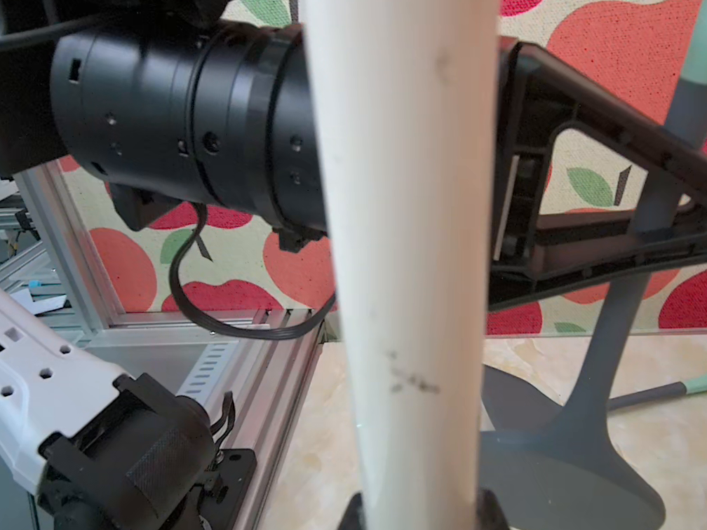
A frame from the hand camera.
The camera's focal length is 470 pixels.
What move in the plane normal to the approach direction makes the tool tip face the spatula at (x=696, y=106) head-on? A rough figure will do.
right 62 mm and up 67 mm
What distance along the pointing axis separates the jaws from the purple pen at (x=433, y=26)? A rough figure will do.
I can't answer that: there isn't a purple pen in the photo.
